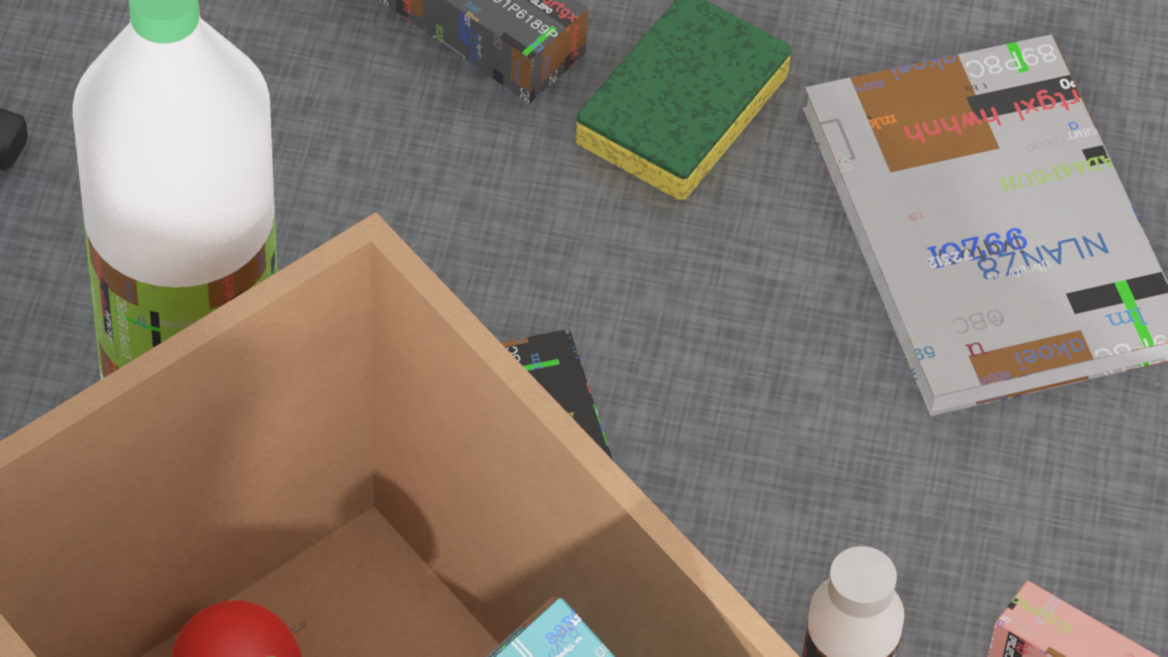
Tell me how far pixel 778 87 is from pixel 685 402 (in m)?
0.208

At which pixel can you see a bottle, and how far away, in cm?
[171,178], 180.4 cm

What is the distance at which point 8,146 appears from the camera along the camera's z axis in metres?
2.081

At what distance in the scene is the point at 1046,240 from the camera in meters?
2.073

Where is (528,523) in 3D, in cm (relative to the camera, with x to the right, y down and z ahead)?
(-2.5, 8.7, 183.0)

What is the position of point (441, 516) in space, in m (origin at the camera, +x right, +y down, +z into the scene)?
(-0.067, 0.088, 1.916)

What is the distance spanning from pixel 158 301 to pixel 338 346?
0.296ft

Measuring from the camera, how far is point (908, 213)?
208.0 centimetres

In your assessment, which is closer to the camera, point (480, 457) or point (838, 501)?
point (480, 457)

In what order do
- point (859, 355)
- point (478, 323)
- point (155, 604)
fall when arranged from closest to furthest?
point (478, 323) < point (155, 604) < point (859, 355)

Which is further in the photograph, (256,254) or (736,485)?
(736,485)

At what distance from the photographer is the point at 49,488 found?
1.770 meters

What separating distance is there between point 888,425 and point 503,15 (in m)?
0.300

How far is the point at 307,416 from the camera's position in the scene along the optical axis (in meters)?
1.879

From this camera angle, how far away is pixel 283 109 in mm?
2127

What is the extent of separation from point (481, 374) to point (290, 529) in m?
0.201

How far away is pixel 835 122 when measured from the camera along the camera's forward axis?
211.2 centimetres

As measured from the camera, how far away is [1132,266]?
2066 millimetres
